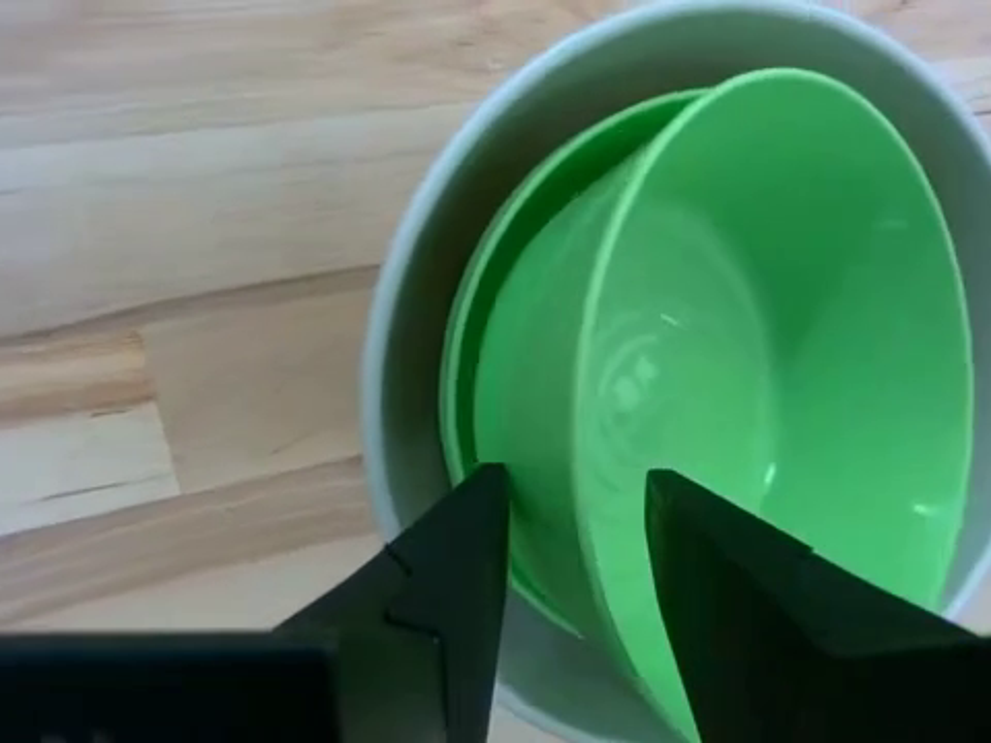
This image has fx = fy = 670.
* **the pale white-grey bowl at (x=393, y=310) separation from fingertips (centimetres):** 4.4
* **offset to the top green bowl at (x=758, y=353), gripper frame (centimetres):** right 4.9; up 0.6; forward 5.9
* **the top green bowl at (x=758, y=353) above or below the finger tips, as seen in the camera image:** above
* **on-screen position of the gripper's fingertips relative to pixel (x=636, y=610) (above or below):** above
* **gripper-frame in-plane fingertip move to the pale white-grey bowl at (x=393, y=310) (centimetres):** left 3.1; up 2.8
